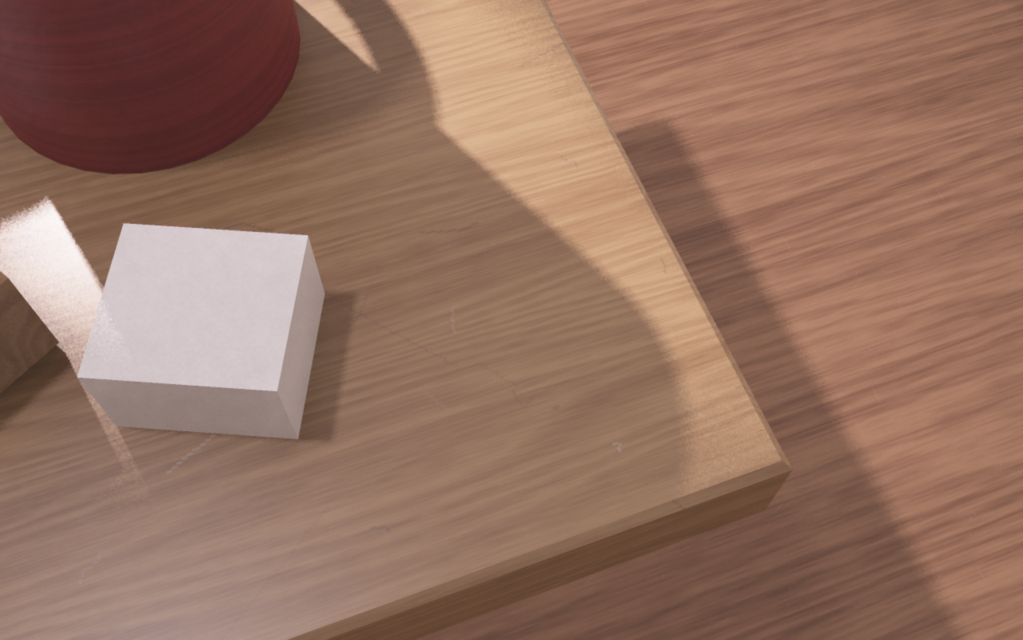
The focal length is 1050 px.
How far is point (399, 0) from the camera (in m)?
0.277
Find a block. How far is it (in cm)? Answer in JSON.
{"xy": [205, 331], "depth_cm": 20.2}
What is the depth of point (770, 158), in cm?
105.6
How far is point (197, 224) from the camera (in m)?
0.242
